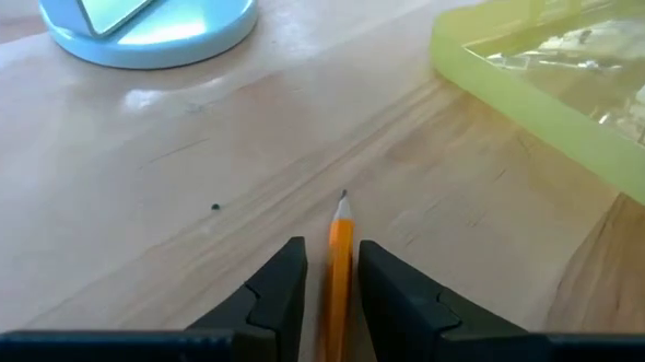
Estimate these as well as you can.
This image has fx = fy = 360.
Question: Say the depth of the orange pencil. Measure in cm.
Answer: 11.7 centimetres or so.

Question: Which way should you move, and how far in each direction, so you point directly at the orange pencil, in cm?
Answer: Approximately 0.3 centimetres right and 0.8 centimetres up.

